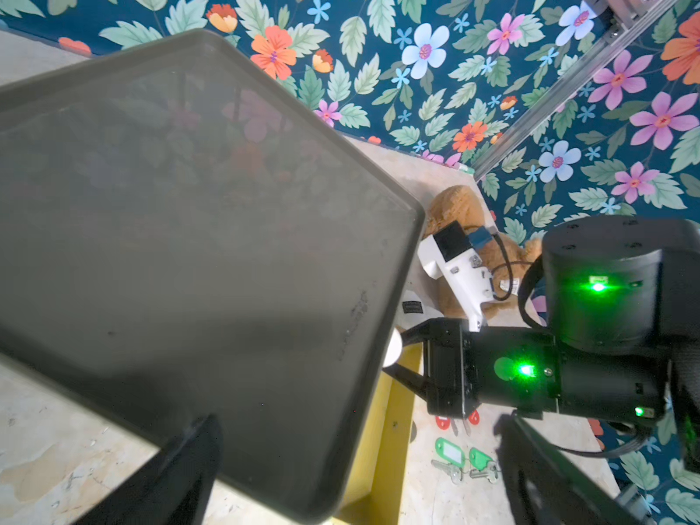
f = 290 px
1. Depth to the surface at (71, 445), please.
~240 mm
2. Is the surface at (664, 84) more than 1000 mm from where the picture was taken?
no
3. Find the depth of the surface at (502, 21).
~514 mm
